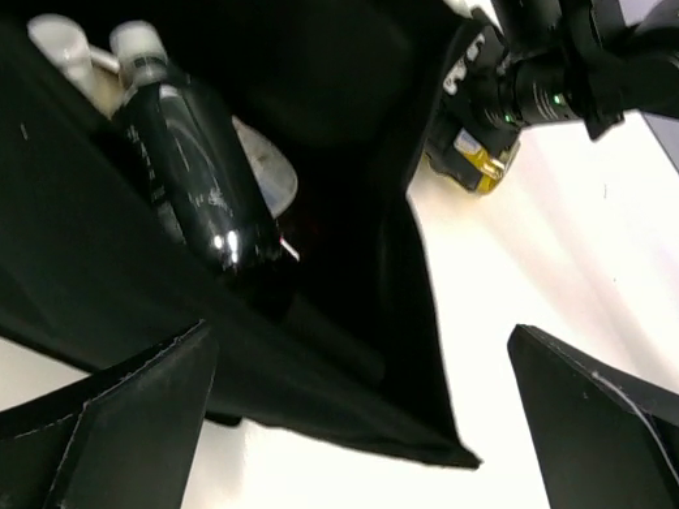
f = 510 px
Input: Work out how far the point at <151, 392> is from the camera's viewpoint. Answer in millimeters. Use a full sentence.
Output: Seen from the camera, the point at <151, 392> lies at a depth of 106 mm.
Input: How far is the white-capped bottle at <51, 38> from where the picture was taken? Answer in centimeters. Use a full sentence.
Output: From the viewpoint of this photo, the white-capped bottle at <51, 38> is 29.1 cm away.
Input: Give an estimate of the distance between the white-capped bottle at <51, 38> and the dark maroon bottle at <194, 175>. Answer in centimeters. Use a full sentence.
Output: The 3D distance between the white-capped bottle at <51, 38> and the dark maroon bottle at <194, 175> comes to 10.6 cm.
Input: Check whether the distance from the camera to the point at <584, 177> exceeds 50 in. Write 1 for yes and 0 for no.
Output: 0
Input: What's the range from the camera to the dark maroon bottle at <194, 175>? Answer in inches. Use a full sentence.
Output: From the lens, the dark maroon bottle at <194, 175> is about 11.6 in away.
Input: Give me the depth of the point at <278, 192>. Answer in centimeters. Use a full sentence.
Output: Measured from the camera, the point at <278, 192> is 37.3 cm away.
